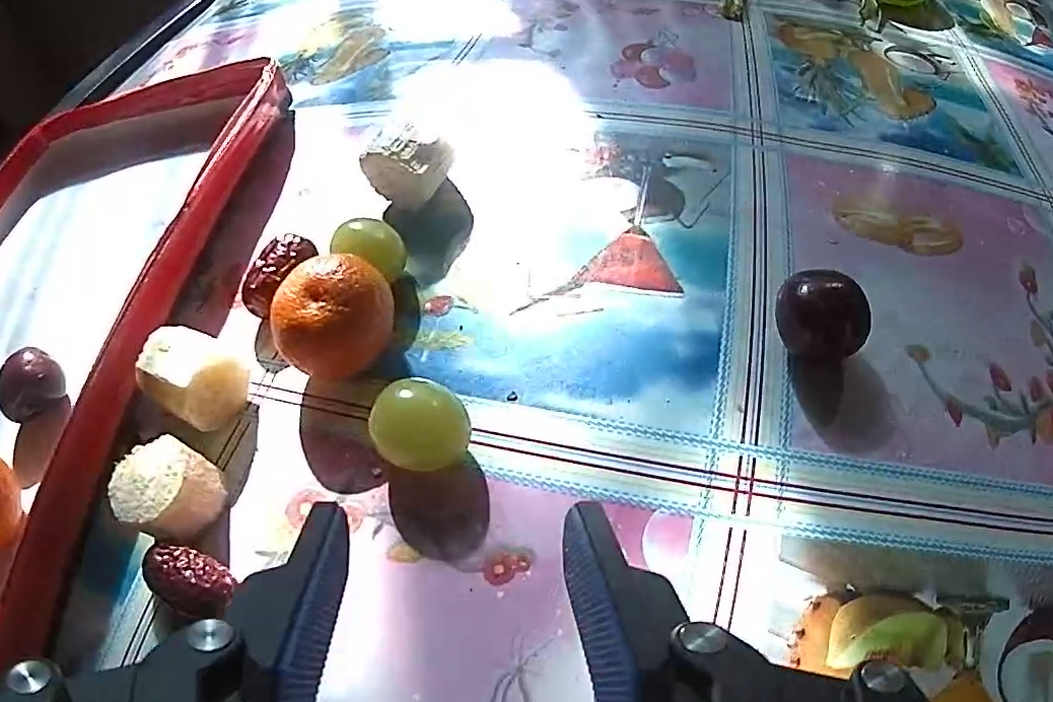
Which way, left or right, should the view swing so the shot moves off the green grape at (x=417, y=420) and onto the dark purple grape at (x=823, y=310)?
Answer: Right.
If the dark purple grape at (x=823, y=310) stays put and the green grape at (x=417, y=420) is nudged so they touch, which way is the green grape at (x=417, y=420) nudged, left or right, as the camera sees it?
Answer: Right.
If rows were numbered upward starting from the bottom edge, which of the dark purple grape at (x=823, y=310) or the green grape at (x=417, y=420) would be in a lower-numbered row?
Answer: The green grape.
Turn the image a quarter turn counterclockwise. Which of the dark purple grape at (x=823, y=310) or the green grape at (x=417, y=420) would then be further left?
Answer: The dark purple grape.
